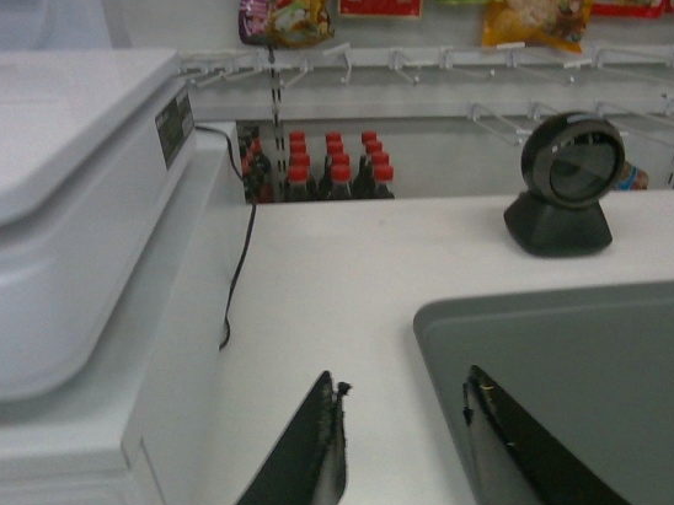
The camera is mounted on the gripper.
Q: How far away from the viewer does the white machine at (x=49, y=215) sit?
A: 16.7 cm.
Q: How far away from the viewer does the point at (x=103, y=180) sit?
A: 20.8 cm.
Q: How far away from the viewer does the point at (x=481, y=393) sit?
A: 8.8 cm.
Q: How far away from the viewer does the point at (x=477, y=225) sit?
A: 56.3 cm.
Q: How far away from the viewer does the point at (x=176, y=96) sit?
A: 34.7 cm.
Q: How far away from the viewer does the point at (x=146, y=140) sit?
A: 27.3 cm.
